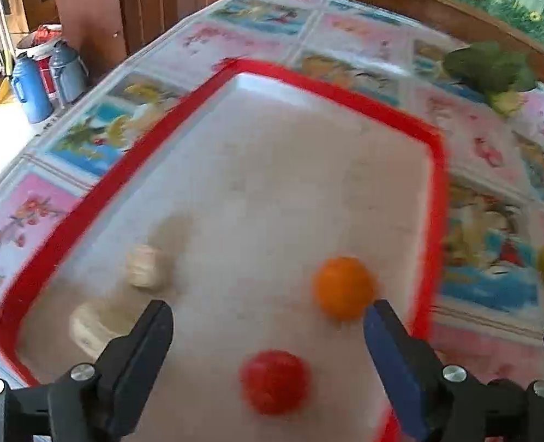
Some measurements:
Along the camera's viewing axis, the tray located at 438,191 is 21 cm out.
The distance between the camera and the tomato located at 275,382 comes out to 13 cm.
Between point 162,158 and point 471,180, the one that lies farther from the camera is point 471,180.
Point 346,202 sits 23 cm from the camera.
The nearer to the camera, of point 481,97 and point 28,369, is point 28,369.
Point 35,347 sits 14 cm from the camera.
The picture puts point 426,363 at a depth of 8 cm.
